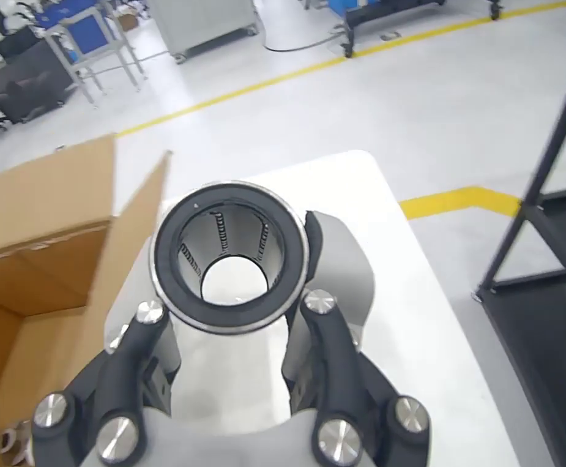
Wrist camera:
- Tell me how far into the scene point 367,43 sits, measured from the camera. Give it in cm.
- Measured from the camera, point 367,43 is 226.4 cm away.
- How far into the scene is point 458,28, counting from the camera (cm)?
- From the viewpoint of this photo, point 458,28 is 207.2 cm away.
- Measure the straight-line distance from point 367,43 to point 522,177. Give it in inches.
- Point 522,177 lies at a distance from point 367,43 of about 65.9 in.
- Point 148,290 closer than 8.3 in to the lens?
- Yes
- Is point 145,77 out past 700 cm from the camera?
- No
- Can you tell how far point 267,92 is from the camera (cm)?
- The camera sees point 267,92 at a depth of 215.0 cm.
